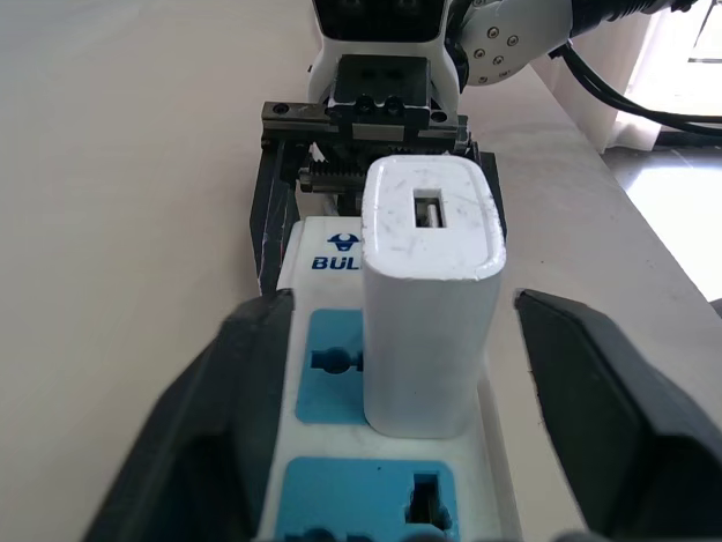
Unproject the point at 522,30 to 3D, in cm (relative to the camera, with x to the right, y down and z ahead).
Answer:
(8.0, -11.9, 22.2)

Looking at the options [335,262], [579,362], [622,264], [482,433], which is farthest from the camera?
[622,264]

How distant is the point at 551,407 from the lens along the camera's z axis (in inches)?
3.47

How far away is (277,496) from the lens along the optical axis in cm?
8.8

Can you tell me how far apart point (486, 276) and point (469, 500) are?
4.7cm

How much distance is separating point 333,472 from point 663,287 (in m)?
0.15

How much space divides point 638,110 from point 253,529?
305 millimetres

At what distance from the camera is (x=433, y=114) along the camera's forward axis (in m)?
0.17

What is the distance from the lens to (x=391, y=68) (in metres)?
0.17

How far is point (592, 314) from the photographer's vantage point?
8.2 centimetres

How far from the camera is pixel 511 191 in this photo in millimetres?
226

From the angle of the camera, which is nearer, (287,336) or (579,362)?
(579,362)

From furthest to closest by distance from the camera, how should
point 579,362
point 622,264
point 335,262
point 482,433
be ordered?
point 622,264
point 335,262
point 482,433
point 579,362

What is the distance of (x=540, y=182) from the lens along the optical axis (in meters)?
0.23

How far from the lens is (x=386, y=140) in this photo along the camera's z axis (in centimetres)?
17.0

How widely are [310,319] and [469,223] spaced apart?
2.00 inches

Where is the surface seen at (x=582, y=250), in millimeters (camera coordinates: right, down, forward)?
(94, -9, 192)

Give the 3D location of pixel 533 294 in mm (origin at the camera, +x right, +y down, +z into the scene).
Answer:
(37, 5, 99)

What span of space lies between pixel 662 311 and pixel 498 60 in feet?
0.48

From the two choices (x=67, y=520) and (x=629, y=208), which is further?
(x=629, y=208)

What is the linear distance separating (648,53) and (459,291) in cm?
155.7

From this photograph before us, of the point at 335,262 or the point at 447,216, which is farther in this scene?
the point at 335,262

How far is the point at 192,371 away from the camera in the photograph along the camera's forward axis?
0.243 ft
